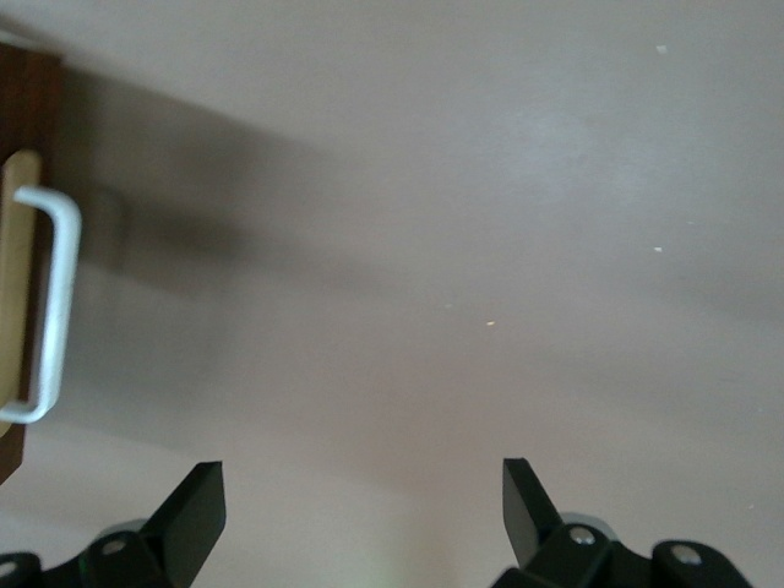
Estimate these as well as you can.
Q: If I wanted my jaws lined up with the white loop handle, how far would I slide sideways?
A) 19.1 cm to the left B) 19.1 cm to the right
A: A
Q: The white loop handle — depth?
A) 20.2 cm B) 29.0 cm
A: B
